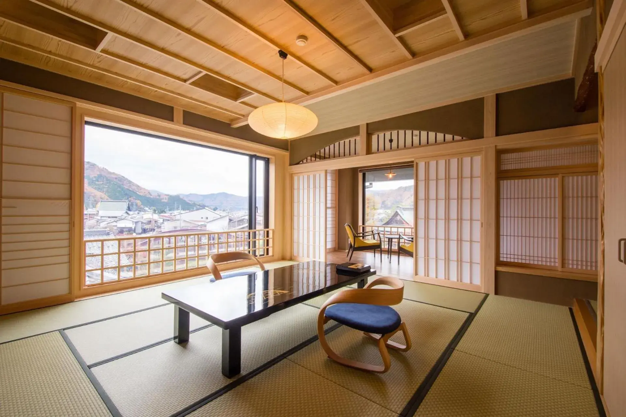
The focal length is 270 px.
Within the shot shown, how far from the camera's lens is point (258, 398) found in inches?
61.7

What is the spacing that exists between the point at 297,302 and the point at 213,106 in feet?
10.8

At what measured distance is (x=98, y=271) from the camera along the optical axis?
3.64 metres

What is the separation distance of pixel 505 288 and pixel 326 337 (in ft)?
8.51

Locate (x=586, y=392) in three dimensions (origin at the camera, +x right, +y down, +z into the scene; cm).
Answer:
(164, 111, 163)

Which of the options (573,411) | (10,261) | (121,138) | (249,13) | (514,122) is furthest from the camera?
(121,138)

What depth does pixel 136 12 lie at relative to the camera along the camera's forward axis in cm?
218

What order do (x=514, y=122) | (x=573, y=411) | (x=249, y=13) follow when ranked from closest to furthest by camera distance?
1. (x=573, y=411)
2. (x=249, y=13)
3. (x=514, y=122)

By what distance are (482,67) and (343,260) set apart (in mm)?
4527

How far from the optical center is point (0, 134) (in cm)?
275

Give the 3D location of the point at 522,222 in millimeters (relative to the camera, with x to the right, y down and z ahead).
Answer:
(2709, 175, 3502)

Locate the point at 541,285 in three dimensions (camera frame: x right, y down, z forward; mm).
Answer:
(2731, 927, 3248)

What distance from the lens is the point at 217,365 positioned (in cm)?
190

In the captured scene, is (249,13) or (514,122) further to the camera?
(514,122)

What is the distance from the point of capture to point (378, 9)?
210 cm

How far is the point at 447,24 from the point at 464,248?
281 cm

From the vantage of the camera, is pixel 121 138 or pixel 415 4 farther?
pixel 121 138

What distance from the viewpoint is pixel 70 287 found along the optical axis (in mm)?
3170

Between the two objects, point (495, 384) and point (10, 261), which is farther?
point (10, 261)

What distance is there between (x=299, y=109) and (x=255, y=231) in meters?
3.28

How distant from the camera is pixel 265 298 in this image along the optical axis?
6.87 ft

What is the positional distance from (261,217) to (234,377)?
411 centimetres

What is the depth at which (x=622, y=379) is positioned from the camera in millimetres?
1258
